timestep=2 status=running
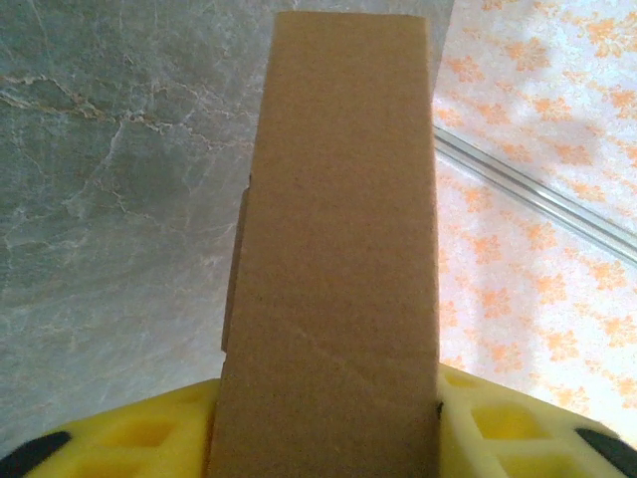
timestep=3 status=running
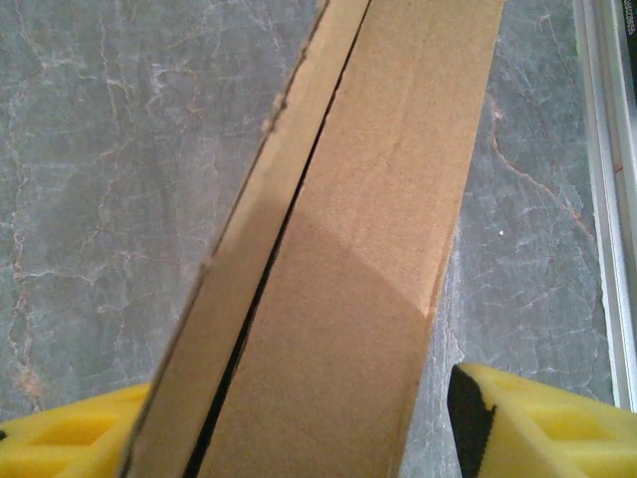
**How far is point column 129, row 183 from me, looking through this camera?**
252 mm

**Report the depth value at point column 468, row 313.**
259 mm

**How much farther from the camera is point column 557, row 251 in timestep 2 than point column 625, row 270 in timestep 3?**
397 mm

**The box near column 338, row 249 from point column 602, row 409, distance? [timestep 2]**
761 mm

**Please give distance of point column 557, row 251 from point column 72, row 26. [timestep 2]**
749 mm

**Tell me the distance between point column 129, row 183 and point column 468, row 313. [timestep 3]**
237 mm

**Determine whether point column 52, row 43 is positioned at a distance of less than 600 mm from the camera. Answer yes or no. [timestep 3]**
Yes

